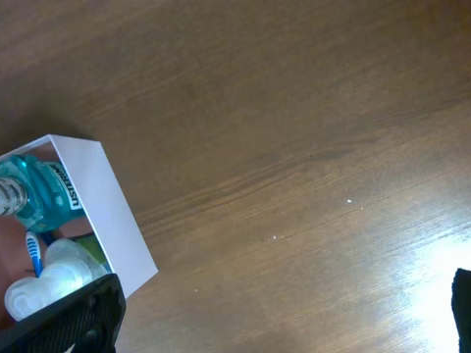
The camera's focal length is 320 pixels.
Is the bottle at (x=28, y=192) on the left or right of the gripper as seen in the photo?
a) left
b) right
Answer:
a
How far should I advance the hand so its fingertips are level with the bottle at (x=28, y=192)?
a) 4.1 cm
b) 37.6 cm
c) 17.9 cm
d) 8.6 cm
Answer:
c
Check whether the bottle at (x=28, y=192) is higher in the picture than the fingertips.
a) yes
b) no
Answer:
a
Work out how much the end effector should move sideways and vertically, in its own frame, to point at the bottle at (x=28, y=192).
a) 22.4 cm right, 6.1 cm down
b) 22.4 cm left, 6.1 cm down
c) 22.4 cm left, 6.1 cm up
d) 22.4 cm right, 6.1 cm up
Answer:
b
